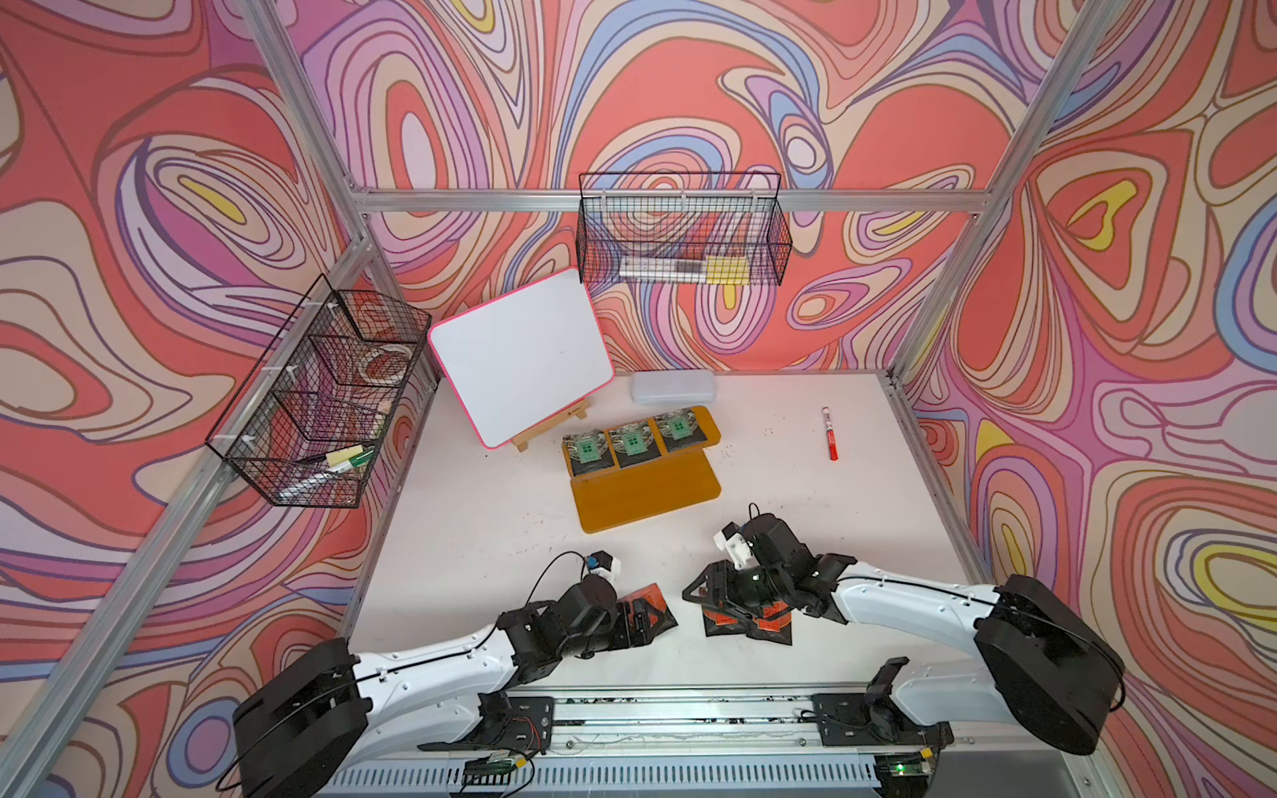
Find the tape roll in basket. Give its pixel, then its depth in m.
(378, 365), 0.889 m
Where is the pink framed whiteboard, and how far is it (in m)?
(552, 352), 1.045 m
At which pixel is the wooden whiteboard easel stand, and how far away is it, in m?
(521, 441), 1.037 m
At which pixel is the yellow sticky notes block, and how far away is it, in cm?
(725, 265), 92.2 cm
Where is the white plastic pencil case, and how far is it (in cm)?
(649, 387), 120.1 cm
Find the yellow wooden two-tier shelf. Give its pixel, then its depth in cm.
(618, 488), 101.6 cm
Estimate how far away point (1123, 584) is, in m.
0.68
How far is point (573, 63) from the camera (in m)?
0.78
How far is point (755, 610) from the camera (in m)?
0.77
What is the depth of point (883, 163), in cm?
89.0
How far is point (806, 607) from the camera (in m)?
0.64
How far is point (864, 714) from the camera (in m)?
0.74
